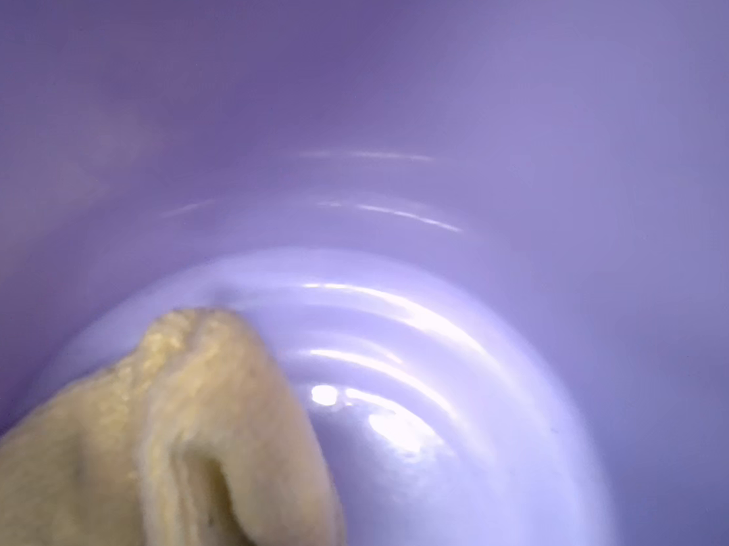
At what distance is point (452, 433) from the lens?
0.387 ft

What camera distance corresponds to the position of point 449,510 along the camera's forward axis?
0.115 m

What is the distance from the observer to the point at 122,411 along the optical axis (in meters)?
0.086

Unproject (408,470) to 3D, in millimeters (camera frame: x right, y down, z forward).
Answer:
(11, 48, 115)

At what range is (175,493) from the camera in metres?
0.070

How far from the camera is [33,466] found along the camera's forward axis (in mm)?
82

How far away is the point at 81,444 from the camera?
84 millimetres

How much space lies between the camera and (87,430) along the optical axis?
8.5 cm

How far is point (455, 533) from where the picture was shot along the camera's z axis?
0.377 feet

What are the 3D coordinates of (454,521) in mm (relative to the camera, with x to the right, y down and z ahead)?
(23, 60, 115)

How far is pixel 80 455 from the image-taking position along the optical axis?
0.273 feet
